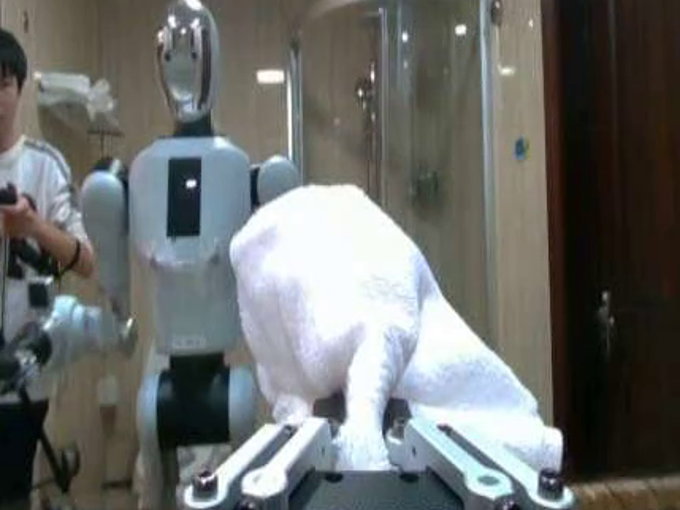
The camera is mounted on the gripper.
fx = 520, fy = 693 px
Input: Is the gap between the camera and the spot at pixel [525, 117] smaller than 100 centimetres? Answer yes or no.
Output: no
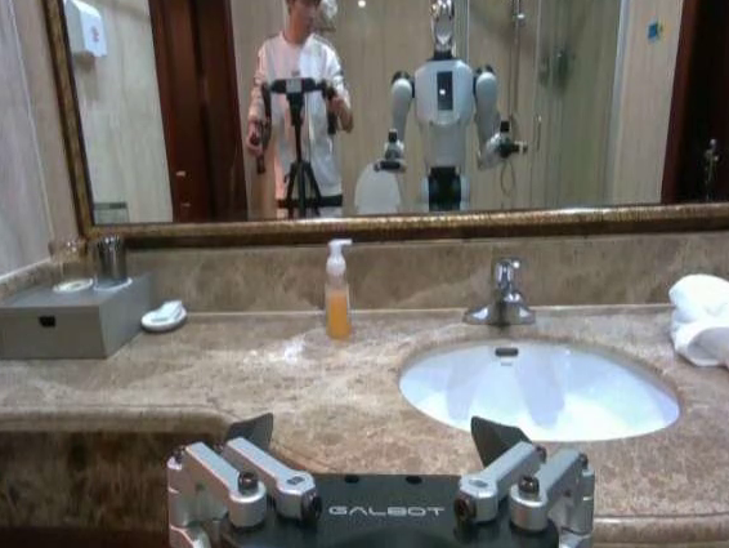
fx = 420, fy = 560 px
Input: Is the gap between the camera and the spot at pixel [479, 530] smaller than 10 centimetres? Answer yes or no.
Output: no
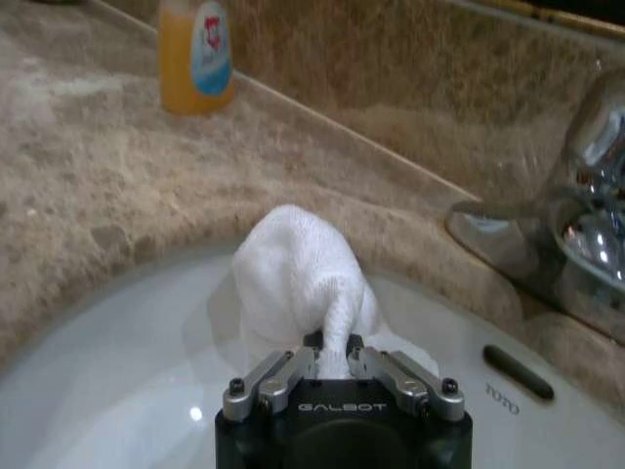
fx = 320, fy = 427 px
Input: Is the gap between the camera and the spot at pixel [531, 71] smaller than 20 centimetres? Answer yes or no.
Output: no
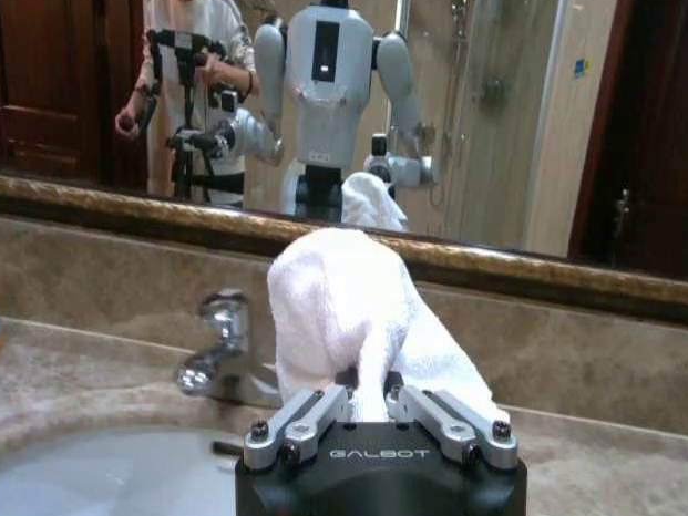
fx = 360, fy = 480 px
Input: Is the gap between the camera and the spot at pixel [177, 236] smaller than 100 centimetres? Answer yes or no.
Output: yes
